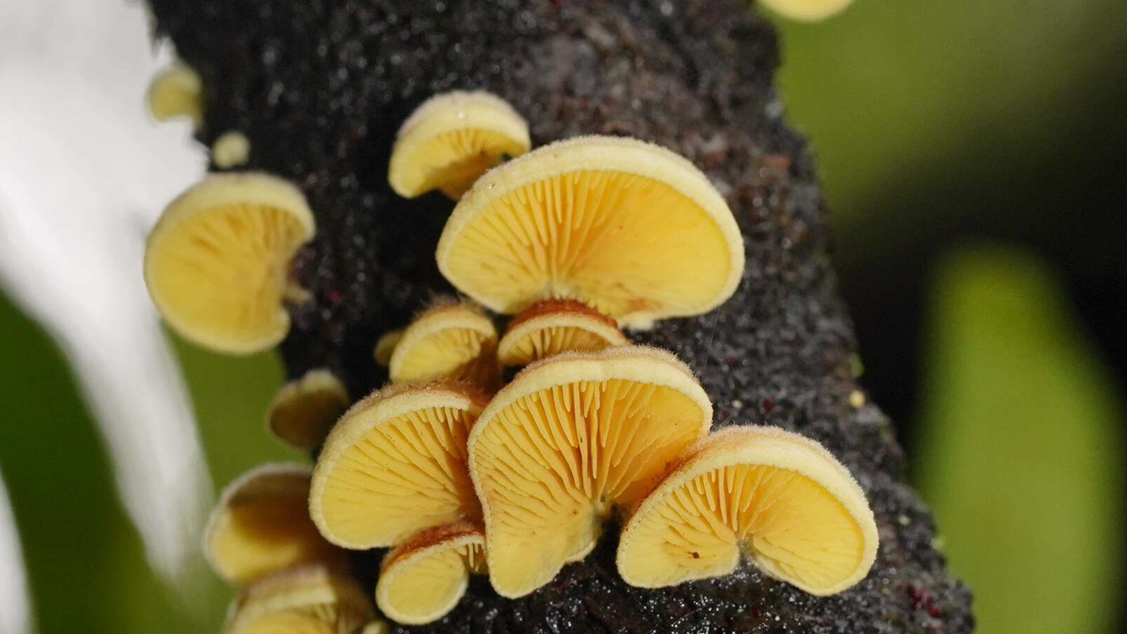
Q: Estimate depth: the yellow mushroom seen at (x=596, y=234). Roughly is fine.
A: About 11 centimeters.
Q: Longest visible extent of the yellow mushroom seen at (x=596, y=234)? Roughly is fine.
A: 2 centimeters end to end.
